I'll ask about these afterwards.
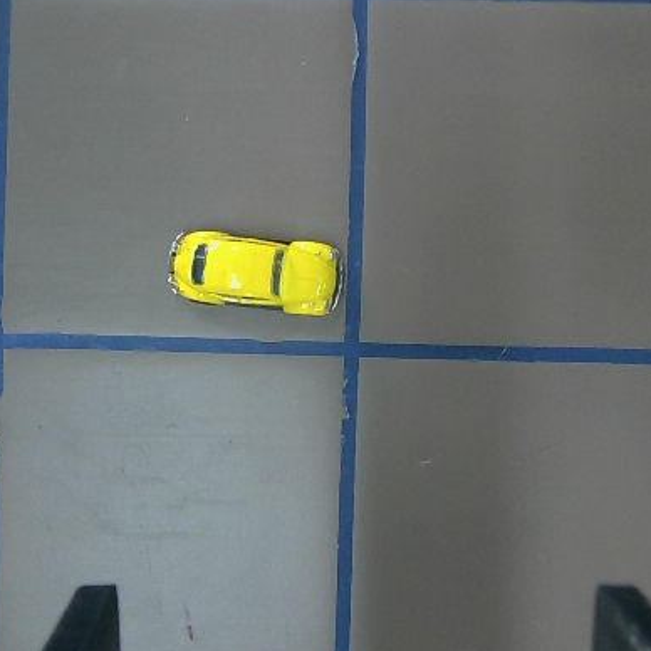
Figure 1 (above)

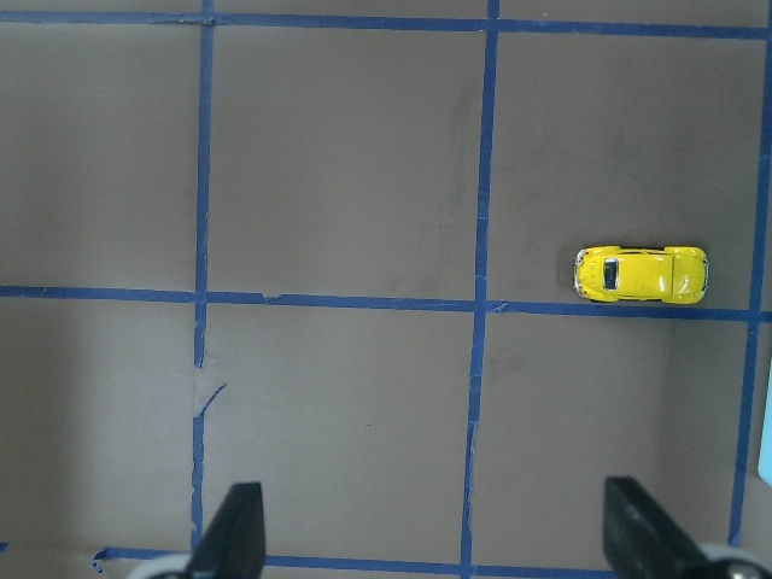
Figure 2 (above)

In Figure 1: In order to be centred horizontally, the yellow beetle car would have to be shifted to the right.
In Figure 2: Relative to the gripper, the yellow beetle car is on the right.
